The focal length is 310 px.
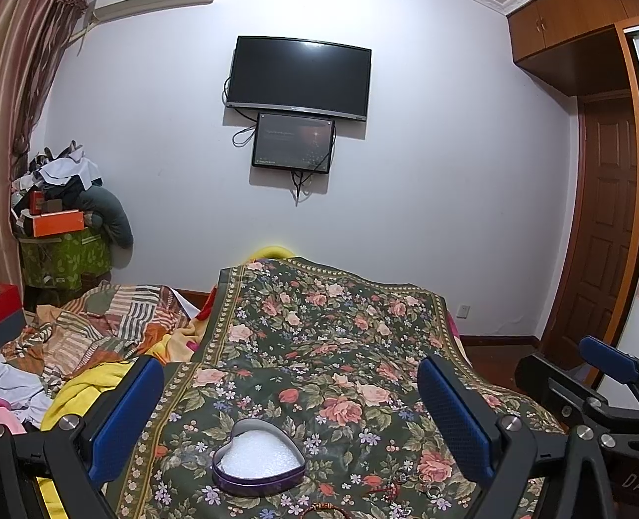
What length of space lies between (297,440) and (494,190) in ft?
6.197

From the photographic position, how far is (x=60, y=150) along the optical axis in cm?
133.0

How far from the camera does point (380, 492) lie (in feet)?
0.903

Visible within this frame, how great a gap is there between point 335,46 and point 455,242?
1327 mm

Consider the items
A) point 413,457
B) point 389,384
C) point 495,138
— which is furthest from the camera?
point 495,138

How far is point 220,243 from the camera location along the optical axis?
1620 mm

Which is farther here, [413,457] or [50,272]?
[50,272]

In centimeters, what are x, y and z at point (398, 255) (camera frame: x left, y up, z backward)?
(-45.6, 2.4, -173.0)

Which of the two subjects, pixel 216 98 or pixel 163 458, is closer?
pixel 163 458

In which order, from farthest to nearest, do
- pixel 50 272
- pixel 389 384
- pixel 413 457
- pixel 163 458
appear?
pixel 50 272 → pixel 389 384 → pixel 413 457 → pixel 163 458

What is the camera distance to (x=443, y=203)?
1677 mm

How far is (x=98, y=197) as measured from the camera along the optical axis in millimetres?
1237

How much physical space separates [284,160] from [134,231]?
37.60 inches

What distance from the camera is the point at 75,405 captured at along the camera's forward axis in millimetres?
325

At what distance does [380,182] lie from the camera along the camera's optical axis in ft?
5.306

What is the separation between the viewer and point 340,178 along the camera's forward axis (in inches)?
62.67

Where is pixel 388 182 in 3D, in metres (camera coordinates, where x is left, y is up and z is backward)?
(-0.382, 0.424, -1.620)

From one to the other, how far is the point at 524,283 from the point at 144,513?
2.383m

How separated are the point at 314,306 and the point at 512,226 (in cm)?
163.2

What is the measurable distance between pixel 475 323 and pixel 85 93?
302.7cm

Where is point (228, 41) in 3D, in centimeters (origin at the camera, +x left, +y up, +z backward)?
(47.6, 124.3, -134.0)

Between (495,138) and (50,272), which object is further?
(495,138)

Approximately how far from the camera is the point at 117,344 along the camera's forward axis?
2.322 ft
